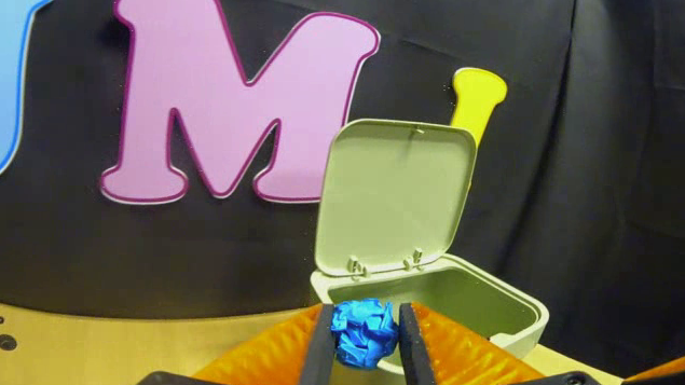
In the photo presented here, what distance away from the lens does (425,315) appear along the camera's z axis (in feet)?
0.436

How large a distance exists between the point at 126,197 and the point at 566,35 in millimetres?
1052

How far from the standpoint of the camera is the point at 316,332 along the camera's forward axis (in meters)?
0.120

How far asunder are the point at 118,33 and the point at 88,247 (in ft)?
1.072

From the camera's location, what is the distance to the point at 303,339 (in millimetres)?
115

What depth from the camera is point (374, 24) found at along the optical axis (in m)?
0.428

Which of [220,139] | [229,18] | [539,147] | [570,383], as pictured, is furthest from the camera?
[539,147]

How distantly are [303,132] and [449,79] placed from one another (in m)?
0.278

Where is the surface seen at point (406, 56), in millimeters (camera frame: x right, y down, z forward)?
(95, -231, 476)

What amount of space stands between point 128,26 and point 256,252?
1.309 feet

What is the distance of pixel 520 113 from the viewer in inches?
27.19

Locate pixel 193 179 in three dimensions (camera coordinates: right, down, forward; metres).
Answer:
(-0.193, -0.015, 0.420)

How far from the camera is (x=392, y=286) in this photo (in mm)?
410

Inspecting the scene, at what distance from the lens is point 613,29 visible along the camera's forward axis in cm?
65.0

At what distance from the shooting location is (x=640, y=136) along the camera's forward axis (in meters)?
0.639

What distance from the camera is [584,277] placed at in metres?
0.758

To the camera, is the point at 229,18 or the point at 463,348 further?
the point at 229,18

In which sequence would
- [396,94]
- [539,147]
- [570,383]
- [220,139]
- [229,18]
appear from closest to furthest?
1. [570,383]
2. [229,18]
3. [220,139]
4. [396,94]
5. [539,147]

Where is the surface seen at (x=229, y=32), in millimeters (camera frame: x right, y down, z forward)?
(-138, -210, 354)

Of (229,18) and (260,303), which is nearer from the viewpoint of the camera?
(229,18)

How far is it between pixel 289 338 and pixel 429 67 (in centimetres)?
51.0

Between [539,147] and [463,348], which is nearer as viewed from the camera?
[463,348]

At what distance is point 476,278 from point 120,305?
54.4 centimetres
